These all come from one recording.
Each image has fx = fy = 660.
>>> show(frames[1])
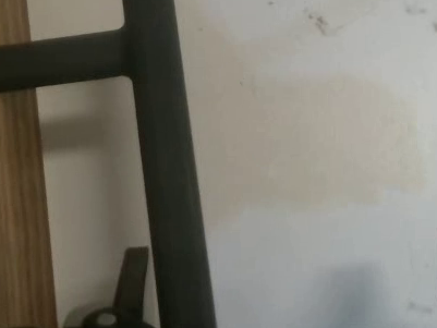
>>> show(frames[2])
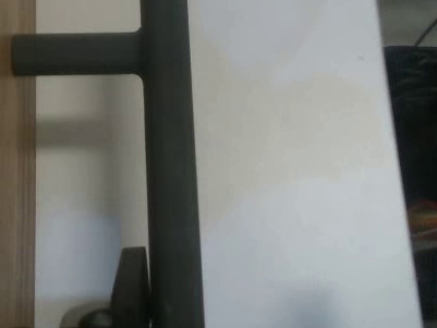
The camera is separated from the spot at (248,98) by 28 cm.
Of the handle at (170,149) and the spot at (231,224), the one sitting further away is the spot at (231,224).
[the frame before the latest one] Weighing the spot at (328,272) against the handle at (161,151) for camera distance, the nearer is the handle at (161,151).
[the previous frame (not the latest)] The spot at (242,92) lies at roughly 25 cm from the camera.
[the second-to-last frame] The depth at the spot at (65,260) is 24 cm.
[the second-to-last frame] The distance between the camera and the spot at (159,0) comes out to 18 cm.
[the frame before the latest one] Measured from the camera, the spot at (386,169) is 25 cm away.
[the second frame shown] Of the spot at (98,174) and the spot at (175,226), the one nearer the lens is the spot at (175,226).
